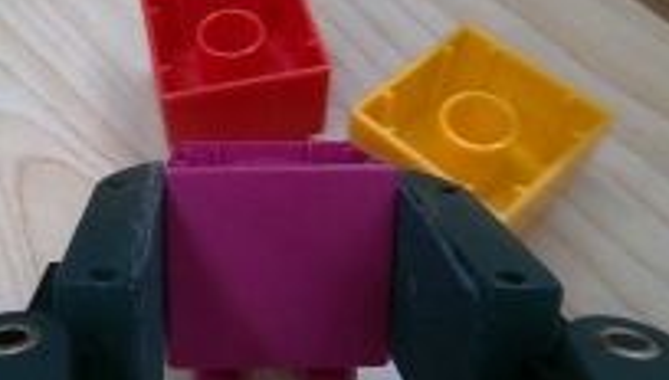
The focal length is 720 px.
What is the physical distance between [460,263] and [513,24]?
10.8 centimetres

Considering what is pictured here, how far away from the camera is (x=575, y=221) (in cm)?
14.3

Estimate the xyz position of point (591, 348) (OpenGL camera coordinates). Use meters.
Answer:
(0.024, -0.015, -0.072)

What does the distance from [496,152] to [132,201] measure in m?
0.052

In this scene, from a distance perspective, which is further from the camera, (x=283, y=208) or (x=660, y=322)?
(x=660, y=322)

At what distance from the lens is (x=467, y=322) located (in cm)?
7.5

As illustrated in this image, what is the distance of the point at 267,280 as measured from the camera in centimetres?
8.9

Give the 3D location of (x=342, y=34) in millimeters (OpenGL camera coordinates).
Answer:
(1, 36, -167)

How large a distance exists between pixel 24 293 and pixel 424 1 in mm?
112

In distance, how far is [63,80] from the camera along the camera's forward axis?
0.155 m

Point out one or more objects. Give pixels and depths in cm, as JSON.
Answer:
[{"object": "magenta block", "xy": [280, 253], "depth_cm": 8.8}]

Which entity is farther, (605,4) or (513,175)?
(605,4)

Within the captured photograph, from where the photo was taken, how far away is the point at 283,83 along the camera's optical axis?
12.0 centimetres

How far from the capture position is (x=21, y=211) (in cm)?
13.4

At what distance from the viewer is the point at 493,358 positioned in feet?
0.246

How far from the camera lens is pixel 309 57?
131 millimetres

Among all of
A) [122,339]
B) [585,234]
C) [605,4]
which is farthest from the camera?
[605,4]
